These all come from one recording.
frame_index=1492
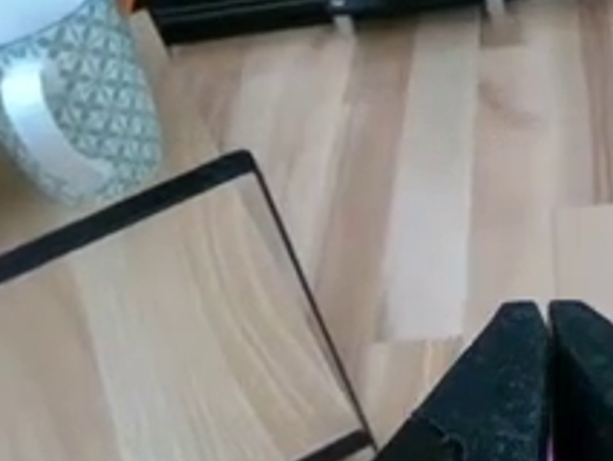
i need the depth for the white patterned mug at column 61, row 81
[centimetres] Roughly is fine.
44 cm
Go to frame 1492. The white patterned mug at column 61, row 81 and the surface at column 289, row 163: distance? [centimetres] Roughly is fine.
16 cm
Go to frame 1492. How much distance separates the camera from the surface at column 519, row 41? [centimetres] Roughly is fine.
59 cm
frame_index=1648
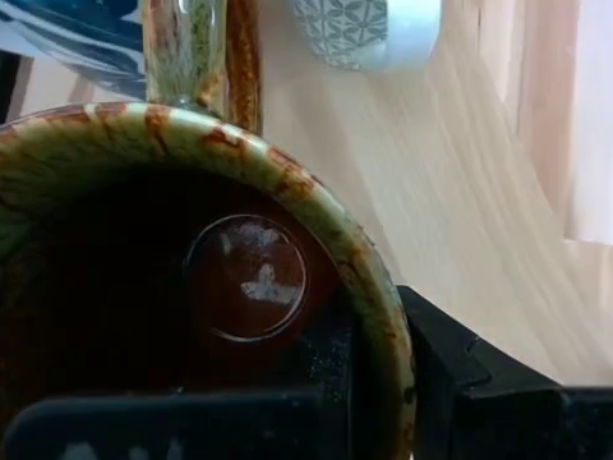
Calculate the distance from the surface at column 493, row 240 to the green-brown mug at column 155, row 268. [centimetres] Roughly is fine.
14 cm
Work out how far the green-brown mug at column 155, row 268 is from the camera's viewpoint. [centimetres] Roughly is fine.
14 cm
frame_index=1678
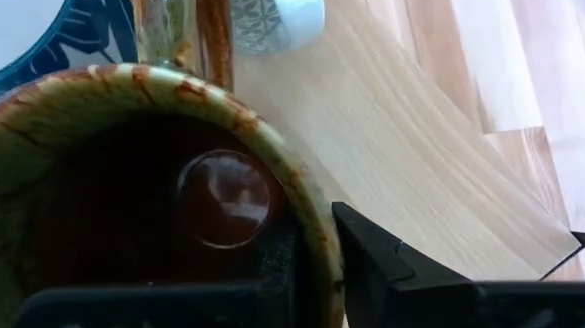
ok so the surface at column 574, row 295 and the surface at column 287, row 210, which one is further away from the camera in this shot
the surface at column 287, row 210
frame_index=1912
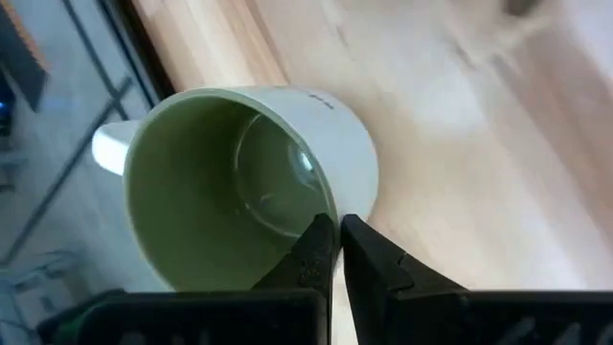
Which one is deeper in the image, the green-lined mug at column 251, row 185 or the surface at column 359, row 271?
the green-lined mug at column 251, row 185
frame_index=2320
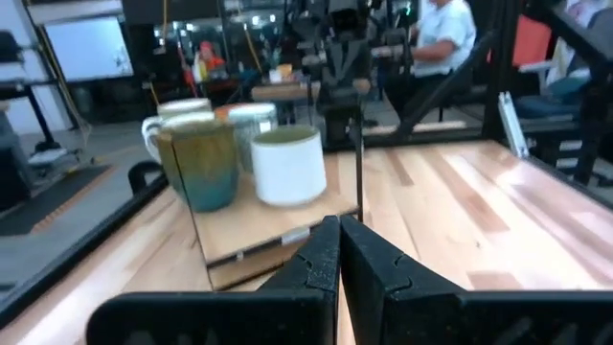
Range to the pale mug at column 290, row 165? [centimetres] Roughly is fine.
39 cm
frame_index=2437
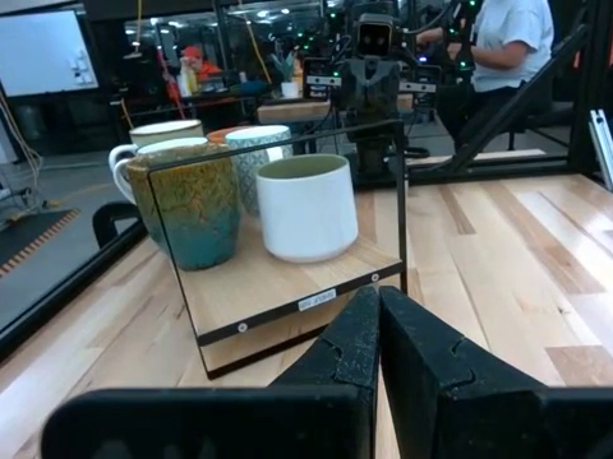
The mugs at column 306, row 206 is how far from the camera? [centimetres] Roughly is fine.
39 cm
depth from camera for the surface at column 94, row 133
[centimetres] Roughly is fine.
527 cm
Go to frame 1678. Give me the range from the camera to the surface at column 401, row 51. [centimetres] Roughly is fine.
20 cm
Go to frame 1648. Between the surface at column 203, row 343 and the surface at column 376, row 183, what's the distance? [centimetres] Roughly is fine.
10 cm
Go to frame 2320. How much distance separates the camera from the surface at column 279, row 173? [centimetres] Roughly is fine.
40 cm
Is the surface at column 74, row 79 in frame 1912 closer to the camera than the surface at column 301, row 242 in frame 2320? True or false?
false
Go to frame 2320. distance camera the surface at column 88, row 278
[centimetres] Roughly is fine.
39 cm
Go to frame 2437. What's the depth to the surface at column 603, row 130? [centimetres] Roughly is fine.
62 cm
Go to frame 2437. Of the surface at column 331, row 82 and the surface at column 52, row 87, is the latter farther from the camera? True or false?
true
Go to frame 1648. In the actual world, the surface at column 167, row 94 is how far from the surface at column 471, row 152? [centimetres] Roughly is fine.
14 cm
